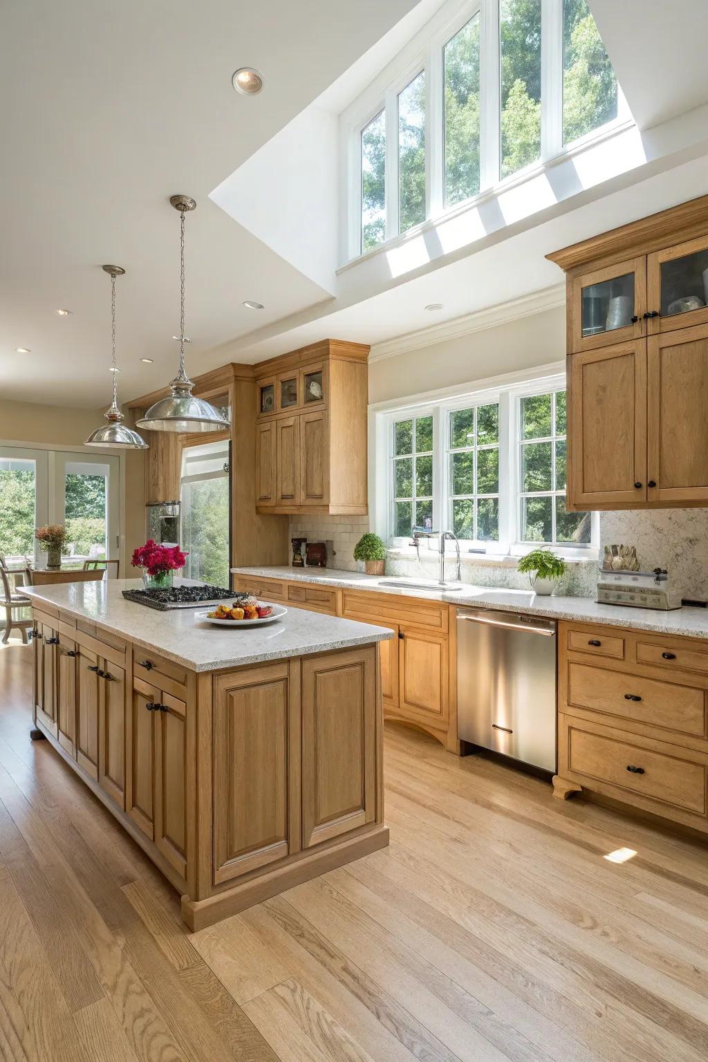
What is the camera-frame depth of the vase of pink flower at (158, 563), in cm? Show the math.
Edges: (131, 562), (186, 562)
Real size across the line of sight ≈ 29.0 cm
Size in pixels = 186 - 131 = 55 px
Focal length ≈ 620 px
Depth = focal length · real size / size in pixels = 620 · 29.0 / 55 = 326.9 cm
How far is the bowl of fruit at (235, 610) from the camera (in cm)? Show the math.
Edges: (194, 618), (286, 610)
Real size across the line of sight ≈ 37.7 cm
Size in pixels = √((286 - 194)² + (618 - 610)²) = 92 px
Depth = focal length · real size / size in pixels = 620 · 37.7 / 92 = 254.1 cm
